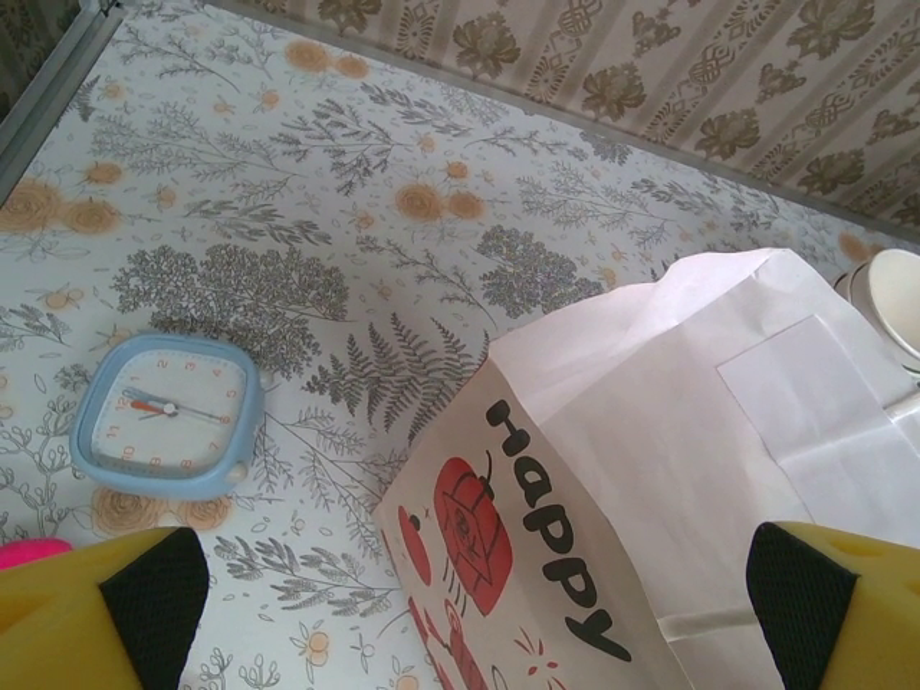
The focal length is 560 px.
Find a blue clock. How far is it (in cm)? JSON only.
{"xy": [166, 427], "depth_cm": 31.6}
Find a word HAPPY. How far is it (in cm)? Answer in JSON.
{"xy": [561, 539], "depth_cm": 13.7}
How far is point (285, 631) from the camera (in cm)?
32.0
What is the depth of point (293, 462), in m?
0.360
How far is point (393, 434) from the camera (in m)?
0.387
